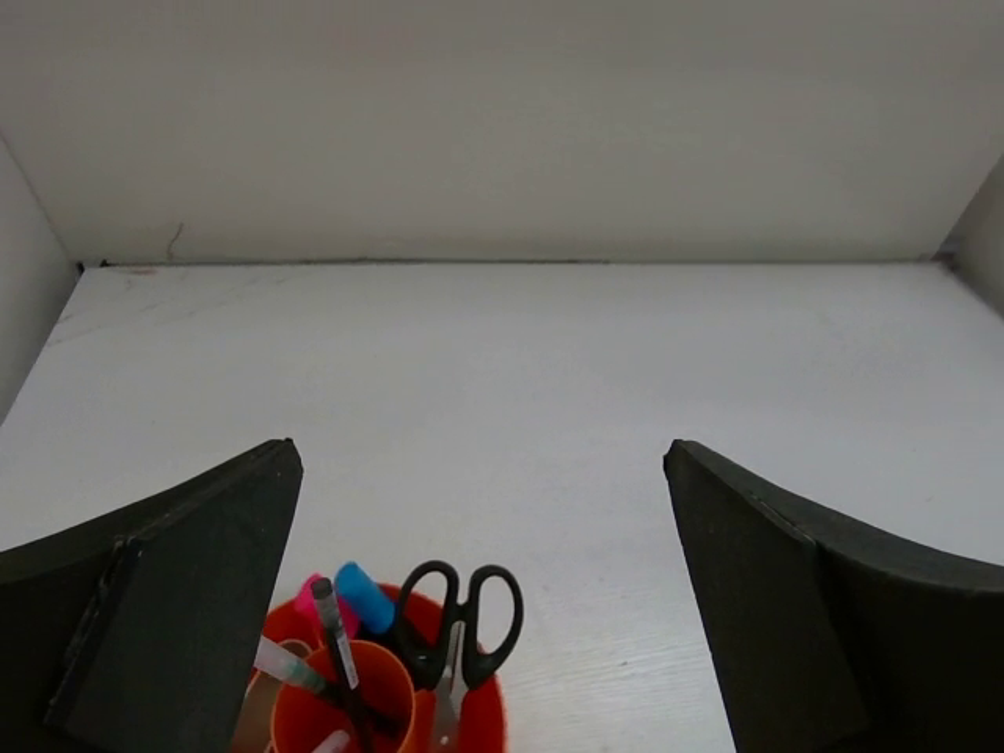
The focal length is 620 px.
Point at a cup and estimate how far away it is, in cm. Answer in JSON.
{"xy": [305, 720], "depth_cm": 27.6}
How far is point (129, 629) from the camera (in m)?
0.083
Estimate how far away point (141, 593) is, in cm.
8.6
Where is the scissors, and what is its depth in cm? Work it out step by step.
Location: (433, 665)
Opposite edges: (402, 653), (502, 662)
Size in pixels = sqrt((502 - 402)^2 + (662 - 653)^2) = 100 px
True size ≈ 4.9 cm
Distance from the camera = focal length * true size / size in pixels = 620 * 4.9 / 100 = 30.4 cm
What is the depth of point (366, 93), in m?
0.602
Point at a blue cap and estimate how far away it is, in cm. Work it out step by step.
Location: (371, 604)
Opposite edges: (339, 569), (390, 627)
Size in pixels = sqrt((390 - 339)^2 + (627 - 569)^2) = 77 px
True size ≈ 3.9 cm
Distance from the camera = focal length * true size / size in pixels = 620 * 3.9 / 77 = 31.4 cm
